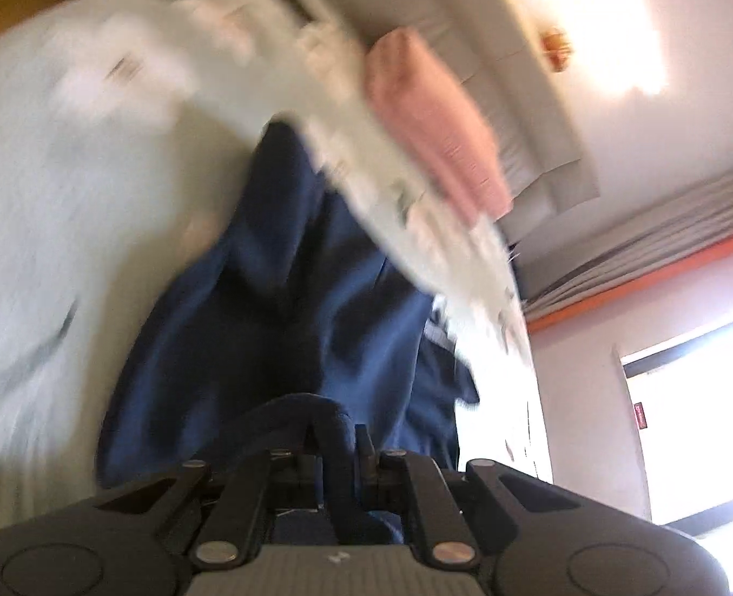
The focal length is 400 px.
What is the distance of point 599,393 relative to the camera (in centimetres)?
199.3

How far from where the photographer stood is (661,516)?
1.477 metres

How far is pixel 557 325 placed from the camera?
234.1 cm

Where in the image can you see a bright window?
(702, 418)

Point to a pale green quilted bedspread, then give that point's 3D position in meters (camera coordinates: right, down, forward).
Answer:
[43,196], at (-0.219, -0.077, 0.208)

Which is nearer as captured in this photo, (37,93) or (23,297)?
(23,297)

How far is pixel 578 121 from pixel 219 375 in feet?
7.046

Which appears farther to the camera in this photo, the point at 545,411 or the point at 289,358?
the point at 545,411

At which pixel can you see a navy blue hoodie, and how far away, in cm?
(286, 326), 35.6 cm

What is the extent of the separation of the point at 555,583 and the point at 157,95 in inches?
17.99

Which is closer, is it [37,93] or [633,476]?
[37,93]

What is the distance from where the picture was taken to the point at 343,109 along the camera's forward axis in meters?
0.799

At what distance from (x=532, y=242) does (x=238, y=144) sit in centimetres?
230.1

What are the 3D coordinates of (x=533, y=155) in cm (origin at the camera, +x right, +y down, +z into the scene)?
(80.6, -69.6, 176.1)

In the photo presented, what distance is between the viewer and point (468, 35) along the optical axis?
1.312m

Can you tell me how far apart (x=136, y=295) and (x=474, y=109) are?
148.9 cm

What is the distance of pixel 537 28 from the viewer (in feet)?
4.617

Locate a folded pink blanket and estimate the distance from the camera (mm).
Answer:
(437, 120), 1055 mm

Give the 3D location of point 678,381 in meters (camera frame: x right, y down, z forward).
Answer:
(1.781, 0.418, 1.763)

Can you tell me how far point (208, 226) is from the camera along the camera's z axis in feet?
1.115

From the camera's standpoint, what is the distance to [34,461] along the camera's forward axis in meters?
0.152
